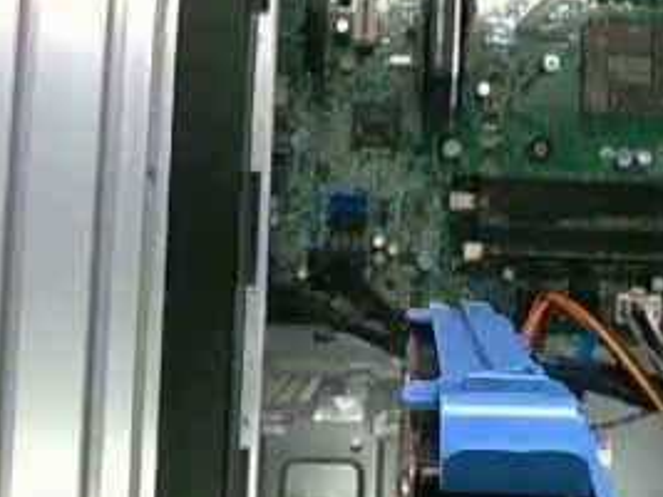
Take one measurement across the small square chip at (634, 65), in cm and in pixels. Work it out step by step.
Real size ≈ 4.1 cm
Opposite edges: (634, 23), (634, 115)
Apparent size = 115 - 23 = 92 px
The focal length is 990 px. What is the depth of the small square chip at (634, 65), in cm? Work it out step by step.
Depth = focal length · real size / apparent size = 990 · 4.1 / 92 = 44.1 cm
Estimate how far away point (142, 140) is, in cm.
44.4
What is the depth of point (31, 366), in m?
0.436
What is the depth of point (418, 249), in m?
0.425
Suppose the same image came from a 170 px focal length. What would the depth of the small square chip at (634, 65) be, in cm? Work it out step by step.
Depth = focal length · real size / apparent size = 170 · 4.1 / 92 = 7.6 cm
